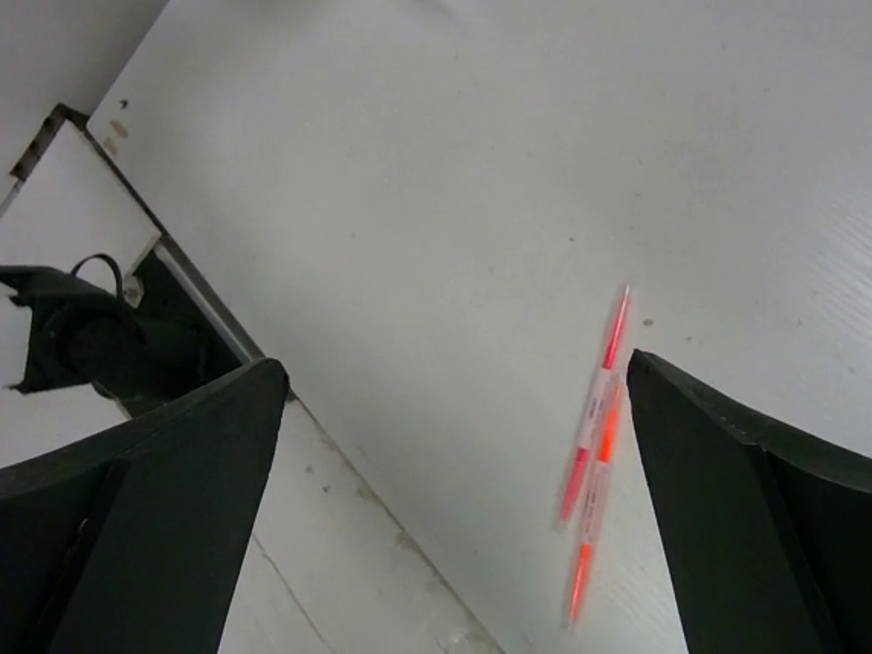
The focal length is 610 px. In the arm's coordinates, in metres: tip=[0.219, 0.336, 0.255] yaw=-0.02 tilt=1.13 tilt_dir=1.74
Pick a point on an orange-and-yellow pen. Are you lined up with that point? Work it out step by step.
Orange-and-yellow pen: pixel (593, 509)
Spot straight below the gripper: (618, 400)
Error right in the image: about -0.020 m
Error up in the image: about -0.062 m
Image right, in the arm's axes = (cos(yaw), sin(yaw)) = (cos(-0.02), sin(-0.02)) = (1.000, -0.020)
Image up, in the arm's axes = (-sin(yaw), cos(yaw)) = (0.020, 1.000)
Move = error right * image right + error up * image up = -0.020 * (1.000, -0.020) + (-0.062) * (0.020, 1.000) = (-0.021, -0.062) m
New position = tip + move = (0.219, 0.336) + (-0.021, -0.062) = (0.198, 0.274) m
Distance to move = sqrt((-0.021)^2 + (-0.062)^2) = 0.065 m
Lined up (within 0.02 m)? 0.065 >= 0.02, so no
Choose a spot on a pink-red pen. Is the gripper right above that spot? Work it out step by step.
Pink-red pen: pixel (593, 408)
Spot straight below the gripper: (618, 400)
Error right in the image: about -0.016 m
Error up in the image: about -0.004 m
Image right, in the arm's axes = (cos(yaw), sin(yaw)) = (cos(-0.02), sin(-0.02)) = (1.000, -0.020)
Image up, in the arm's axes = (-sin(yaw), cos(yaw)) = (0.020, 1.000)
Move = error right * image right + error up * image up = -0.016 * (1.000, -0.020) + (-0.004) * (0.020, 1.000) = (-0.016, -0.004) m
New position = tip + move = (0.219, 0.336) + (-0.016, -0.004) = (0.203, 0.332) m
Distance to move = sqrt((-0.016)^2 + (-0.004)^2) = 0.016 m
Lined up (within 0.02 m)? 0.016 < 0.02, so yes
